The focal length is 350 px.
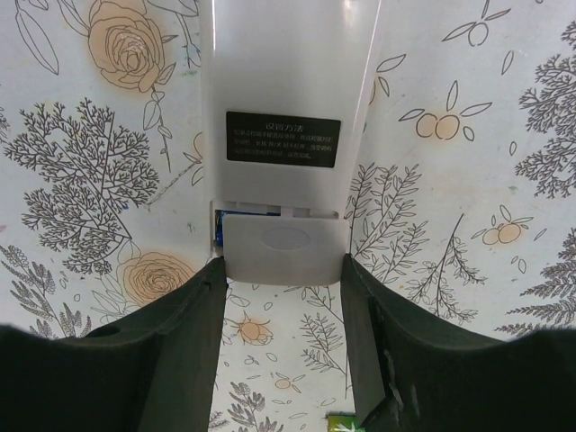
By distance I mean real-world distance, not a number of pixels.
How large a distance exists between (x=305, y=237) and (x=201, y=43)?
0.078m

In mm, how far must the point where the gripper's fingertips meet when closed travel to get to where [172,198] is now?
55

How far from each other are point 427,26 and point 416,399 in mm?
112

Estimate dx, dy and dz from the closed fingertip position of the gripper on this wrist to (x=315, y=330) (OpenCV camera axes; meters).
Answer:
(0.016, 0.040, 0.040)

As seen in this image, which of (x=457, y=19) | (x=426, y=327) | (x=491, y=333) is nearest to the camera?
(x=426, y=327)

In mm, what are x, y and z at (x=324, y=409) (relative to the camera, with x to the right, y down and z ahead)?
(23, 122, 226)

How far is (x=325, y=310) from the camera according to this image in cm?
18.1

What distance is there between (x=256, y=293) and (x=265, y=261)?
4.0cm

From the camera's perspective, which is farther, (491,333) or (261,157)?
(491,333)

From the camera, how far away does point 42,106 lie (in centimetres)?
13.0

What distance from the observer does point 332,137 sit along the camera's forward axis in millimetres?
117

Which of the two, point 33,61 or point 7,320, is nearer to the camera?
point 33,61

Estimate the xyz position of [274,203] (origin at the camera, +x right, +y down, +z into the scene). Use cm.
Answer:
(-0.5, -0.6, 13.0)

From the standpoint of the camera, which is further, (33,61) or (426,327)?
(33,61)

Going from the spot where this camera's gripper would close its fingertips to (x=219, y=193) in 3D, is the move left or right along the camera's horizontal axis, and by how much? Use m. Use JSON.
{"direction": "left", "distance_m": 0.024}

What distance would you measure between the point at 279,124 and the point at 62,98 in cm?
8.3

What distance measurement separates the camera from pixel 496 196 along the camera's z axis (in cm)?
14.7

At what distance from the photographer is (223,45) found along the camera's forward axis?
0.341ft

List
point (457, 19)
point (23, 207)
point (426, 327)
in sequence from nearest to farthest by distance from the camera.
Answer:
1. point (426, 327)
2. point (457, 19)
3. point (23, 207)

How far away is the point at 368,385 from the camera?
93 mm

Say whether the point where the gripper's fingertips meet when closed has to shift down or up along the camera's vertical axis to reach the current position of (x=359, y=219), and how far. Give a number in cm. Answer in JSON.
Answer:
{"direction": "up", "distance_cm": 1.9}

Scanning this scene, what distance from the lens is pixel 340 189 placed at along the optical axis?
12.7 centimetres

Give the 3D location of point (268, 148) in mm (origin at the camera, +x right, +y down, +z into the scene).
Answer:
(-7, -24, 119)

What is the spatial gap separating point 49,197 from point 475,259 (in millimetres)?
192

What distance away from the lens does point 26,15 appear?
0.380ft

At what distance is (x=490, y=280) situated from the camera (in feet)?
0.556

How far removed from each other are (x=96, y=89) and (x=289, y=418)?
0.718 feet
